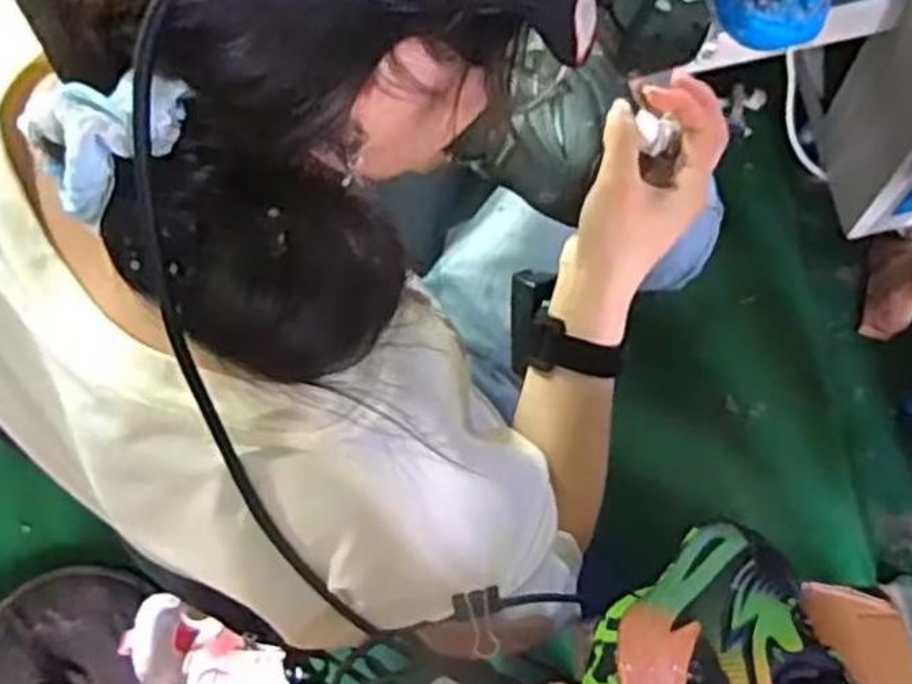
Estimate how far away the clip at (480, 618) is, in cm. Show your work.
Edge pixels: (476, 589), (481, 658)
Real size ≈ 3.7 cm
Size in pixels = √((481 − 476)² + (658 − 589)²) = 69 px
Focal length ≈ 840 px
Distance = focal length × real size / size in pixels = 840 × 3.7 / 69 = 45.0 cm
